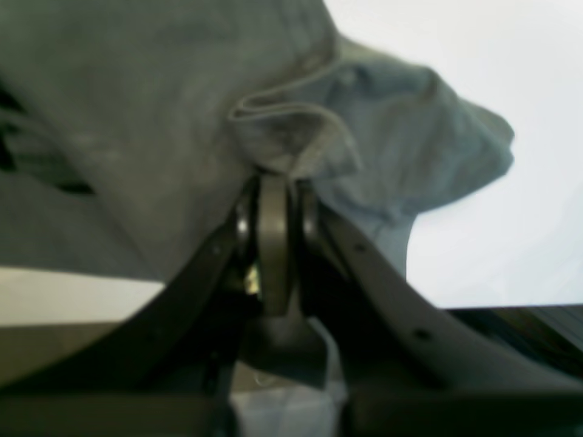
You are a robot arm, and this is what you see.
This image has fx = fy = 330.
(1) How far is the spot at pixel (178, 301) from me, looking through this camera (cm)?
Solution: approximately 6.6 centimetres
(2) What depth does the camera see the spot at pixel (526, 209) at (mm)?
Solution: approximately 264 millimetres
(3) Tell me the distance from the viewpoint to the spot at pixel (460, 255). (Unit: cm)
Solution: approximately 26.0 centimetres
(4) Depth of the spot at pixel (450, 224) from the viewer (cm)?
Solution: approximately 23.8 centimetres
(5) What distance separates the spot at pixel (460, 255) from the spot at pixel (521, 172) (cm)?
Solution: approximately 7.3 centimetres
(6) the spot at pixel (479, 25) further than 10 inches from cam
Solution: no
